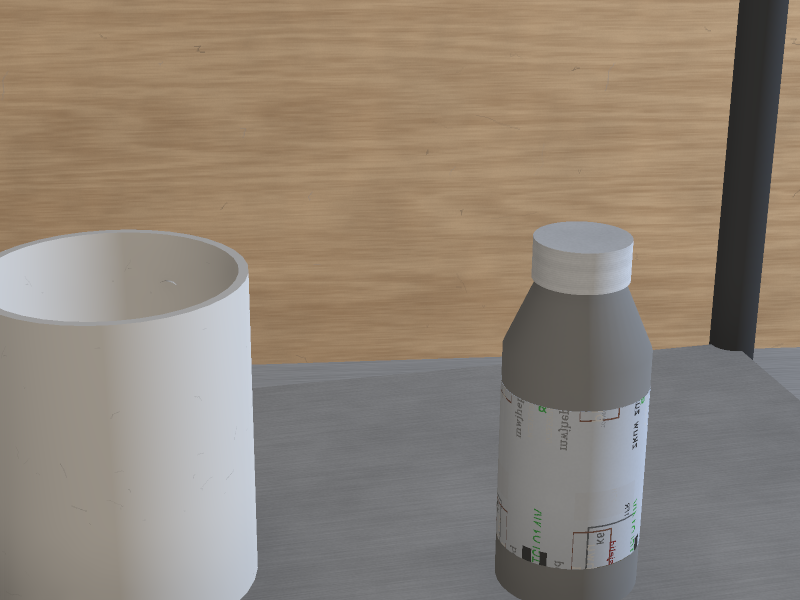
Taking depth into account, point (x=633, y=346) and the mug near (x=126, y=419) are 6 inches apart.
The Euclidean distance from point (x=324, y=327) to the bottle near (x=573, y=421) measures 23 inches.
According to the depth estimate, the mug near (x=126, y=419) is 17 inches from the camera.
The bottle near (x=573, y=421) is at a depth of 18 inches.
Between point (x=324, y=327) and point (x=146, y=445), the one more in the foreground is point (x=146, y=445).
